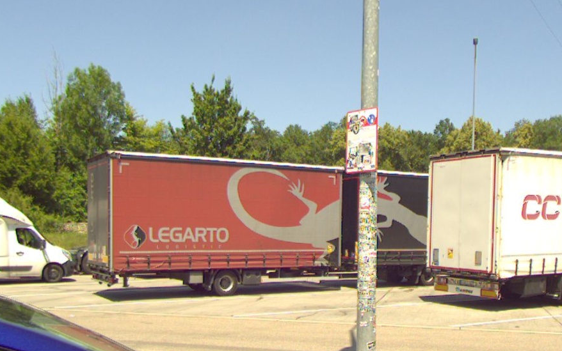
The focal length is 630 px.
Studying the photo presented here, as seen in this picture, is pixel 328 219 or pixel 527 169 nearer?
pixel 527 169

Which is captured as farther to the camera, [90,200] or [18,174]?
[18,174]

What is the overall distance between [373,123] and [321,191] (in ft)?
47.4

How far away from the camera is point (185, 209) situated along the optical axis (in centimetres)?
1847

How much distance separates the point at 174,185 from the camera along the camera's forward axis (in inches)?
721

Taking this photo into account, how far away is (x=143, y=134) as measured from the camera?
144ft

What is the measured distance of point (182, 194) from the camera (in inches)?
724

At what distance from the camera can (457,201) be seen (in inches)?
662

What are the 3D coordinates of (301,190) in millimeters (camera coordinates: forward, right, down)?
(20510, 663, 495)

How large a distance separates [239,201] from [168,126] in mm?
28325

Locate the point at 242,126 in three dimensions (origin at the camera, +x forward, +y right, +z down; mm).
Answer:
(48051, -2918, -3393)

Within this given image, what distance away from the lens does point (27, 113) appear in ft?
145

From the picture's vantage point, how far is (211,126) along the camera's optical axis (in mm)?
44058

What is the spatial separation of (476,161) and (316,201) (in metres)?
6.02

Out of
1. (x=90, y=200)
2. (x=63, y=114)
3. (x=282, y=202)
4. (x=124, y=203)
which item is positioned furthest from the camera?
(x=63, y=114)

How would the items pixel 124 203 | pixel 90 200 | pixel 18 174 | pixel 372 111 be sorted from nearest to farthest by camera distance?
pixel 372 111 → pixel 124 203 → pixel 90 200 → pixel 18 174

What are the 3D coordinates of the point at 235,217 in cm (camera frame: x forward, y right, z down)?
(1926, -140, 125)

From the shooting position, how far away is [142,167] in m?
17.9

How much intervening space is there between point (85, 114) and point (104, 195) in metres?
25.2

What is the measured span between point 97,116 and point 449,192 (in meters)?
33.2

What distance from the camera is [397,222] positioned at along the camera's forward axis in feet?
73.6

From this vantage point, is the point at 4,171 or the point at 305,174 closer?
the point at 305,174

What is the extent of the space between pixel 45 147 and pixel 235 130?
42.6 feet
